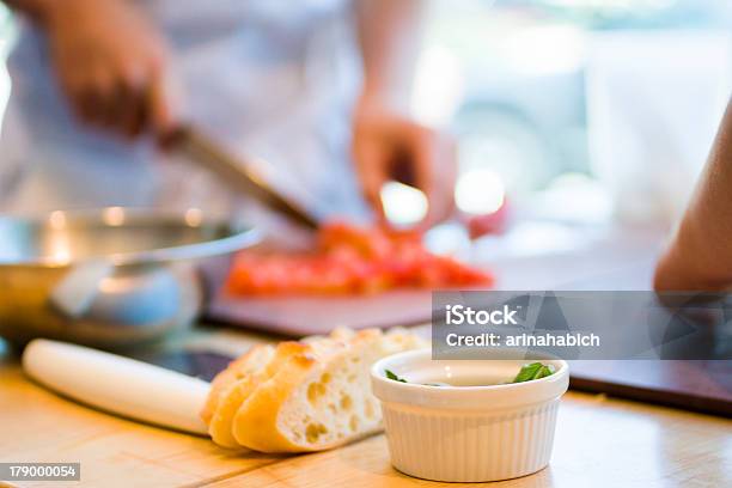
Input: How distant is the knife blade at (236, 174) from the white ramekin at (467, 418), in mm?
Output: 524mm
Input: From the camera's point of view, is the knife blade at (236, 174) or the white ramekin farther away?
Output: the knife blade
